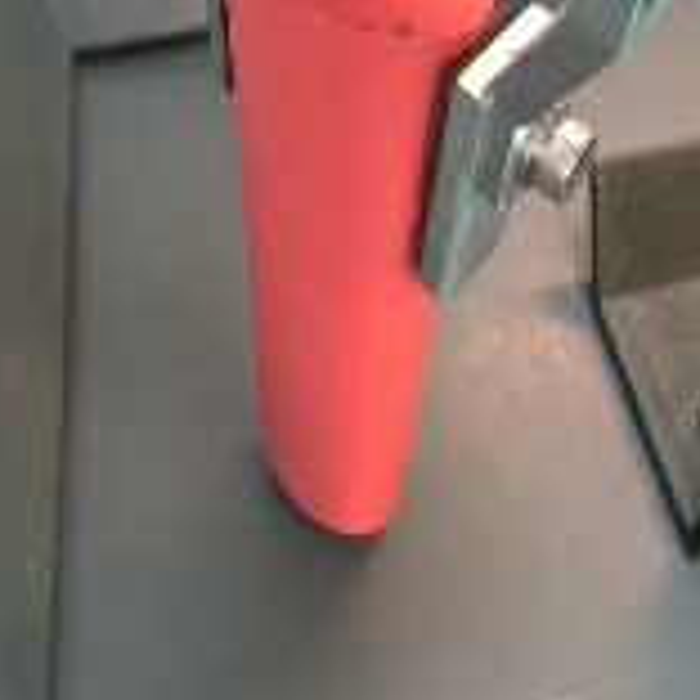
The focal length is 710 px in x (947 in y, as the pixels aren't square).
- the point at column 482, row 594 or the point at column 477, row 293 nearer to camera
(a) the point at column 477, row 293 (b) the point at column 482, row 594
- (b)
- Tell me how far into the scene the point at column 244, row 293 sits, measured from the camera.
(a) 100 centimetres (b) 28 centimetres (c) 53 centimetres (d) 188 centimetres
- (b)
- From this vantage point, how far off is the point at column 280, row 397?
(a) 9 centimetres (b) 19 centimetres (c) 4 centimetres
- (b)
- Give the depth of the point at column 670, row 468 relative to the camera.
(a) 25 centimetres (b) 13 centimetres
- (a)
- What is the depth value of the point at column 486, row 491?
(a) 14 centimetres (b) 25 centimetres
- (b)
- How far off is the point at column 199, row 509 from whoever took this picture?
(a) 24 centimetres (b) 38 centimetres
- (a)
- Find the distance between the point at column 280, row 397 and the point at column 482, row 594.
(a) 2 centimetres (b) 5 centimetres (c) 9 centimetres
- (c)
